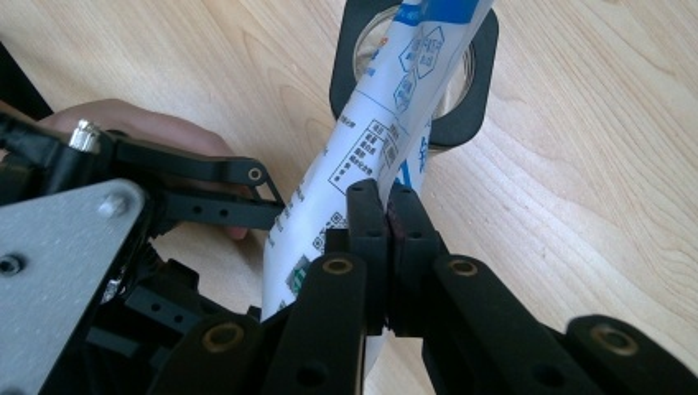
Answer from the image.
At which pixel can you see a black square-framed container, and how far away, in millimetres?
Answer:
x=484, y=74, 165 millimetres
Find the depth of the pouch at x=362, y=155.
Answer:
I'd say 124 millimetres.
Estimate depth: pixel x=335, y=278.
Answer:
I'd estimate 70 millimetres.
